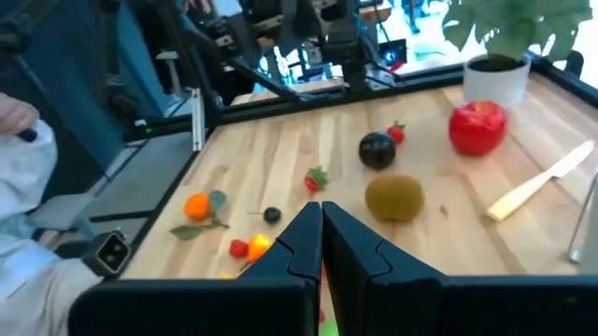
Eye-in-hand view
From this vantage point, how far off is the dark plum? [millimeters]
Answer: It's roughly 467 millimeters from the lens.
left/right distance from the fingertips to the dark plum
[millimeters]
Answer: That's 110 millimeters right.
